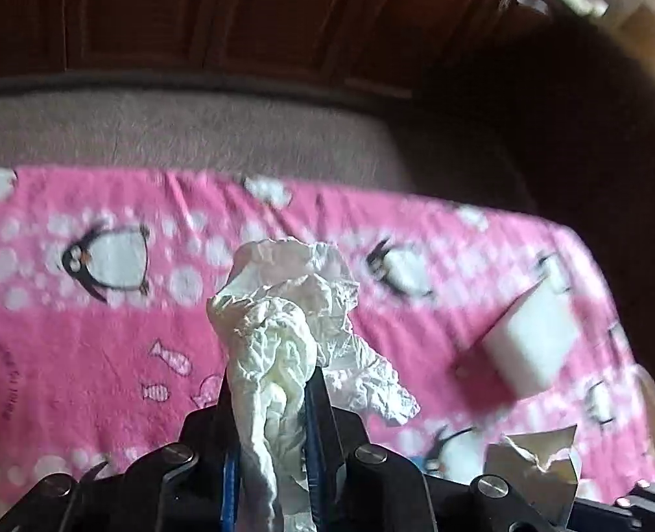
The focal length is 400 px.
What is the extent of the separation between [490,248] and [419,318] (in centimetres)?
12.2

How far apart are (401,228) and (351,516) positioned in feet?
0.83

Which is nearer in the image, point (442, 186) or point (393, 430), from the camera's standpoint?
point (393, 430)

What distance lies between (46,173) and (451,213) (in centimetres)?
31.7

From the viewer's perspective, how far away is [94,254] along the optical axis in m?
0.20

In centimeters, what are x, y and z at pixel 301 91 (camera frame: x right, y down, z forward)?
(-6.9, -56.4, 120.4)

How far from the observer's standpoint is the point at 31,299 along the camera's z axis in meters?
0.17

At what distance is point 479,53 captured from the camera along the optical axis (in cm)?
118.6

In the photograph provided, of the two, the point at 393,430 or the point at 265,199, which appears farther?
the point at 265,199

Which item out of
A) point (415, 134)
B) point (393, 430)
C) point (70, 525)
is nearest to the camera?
point (70, 525)

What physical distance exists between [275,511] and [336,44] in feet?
4.02

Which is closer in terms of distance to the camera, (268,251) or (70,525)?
(70,525)

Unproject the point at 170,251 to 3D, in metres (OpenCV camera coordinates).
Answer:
(-0.090, -0.009, 0.218)

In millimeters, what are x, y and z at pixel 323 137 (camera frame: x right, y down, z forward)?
(-4, -399, 1204)

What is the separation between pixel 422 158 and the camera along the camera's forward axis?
1354 millimetres

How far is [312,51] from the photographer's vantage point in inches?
42.52

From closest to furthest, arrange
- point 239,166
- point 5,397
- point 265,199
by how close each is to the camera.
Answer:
1. point 5,397
2. point 265,199
3. point 239,166

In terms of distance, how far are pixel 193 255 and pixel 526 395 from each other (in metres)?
0.24

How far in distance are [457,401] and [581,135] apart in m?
1.39

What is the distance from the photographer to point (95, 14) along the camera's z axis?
2.493ft

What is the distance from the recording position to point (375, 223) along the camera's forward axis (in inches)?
11.60

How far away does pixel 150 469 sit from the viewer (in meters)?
0.07

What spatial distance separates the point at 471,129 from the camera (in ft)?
5.02
